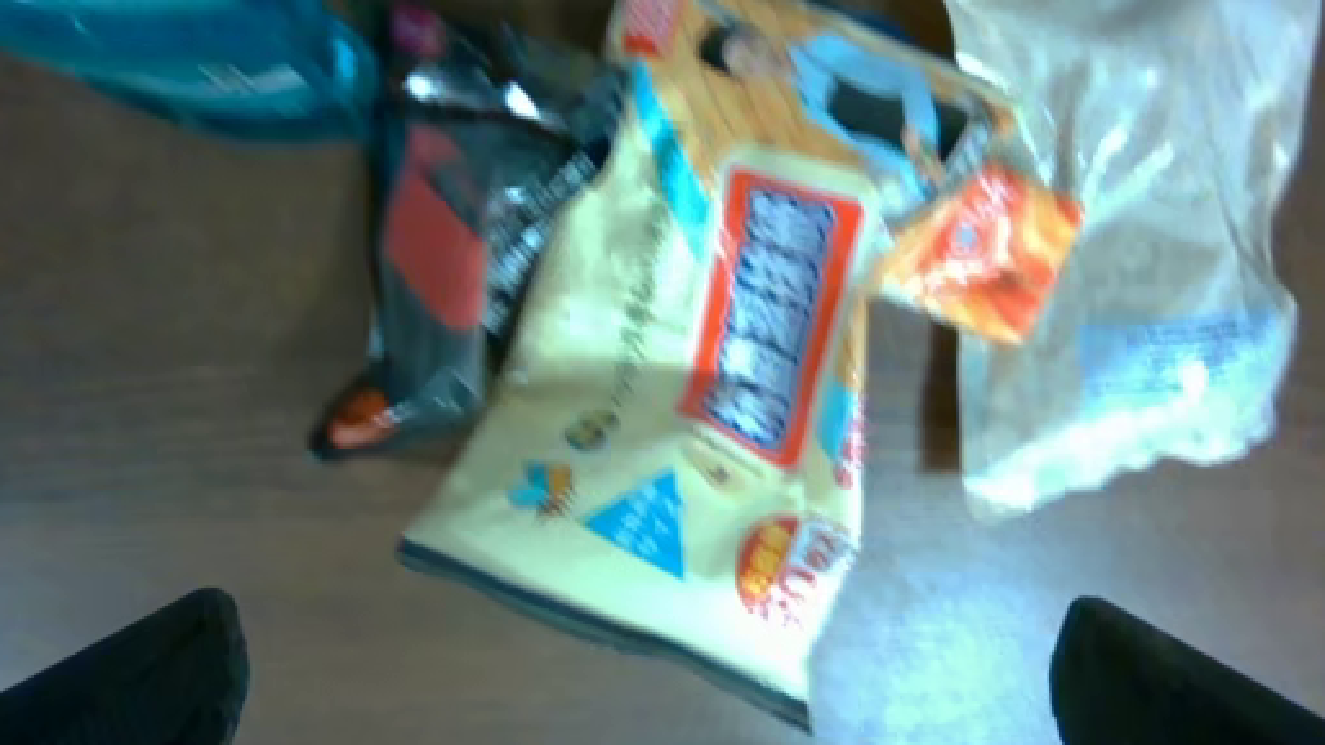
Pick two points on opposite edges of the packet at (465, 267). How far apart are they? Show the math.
Physical span: about 12.4 cm
Edges: (440, 431), (504, 26)
Span in pixels = sqrt((504 - 440)^2 + (431 - 26)^2) = 410 px
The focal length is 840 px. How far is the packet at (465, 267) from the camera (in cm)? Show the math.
Depth = focal length * physical span / span in pixels = 840 * 12.4 / 410 = 25.4 cm
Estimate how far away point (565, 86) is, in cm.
25.4
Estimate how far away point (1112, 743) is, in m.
0.084
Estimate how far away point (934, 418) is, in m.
0.311
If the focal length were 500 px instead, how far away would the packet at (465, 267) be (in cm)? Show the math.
Depth = focal length * physical span / span in pixels = 500 * 12.4 / 410 = 15.1 cm
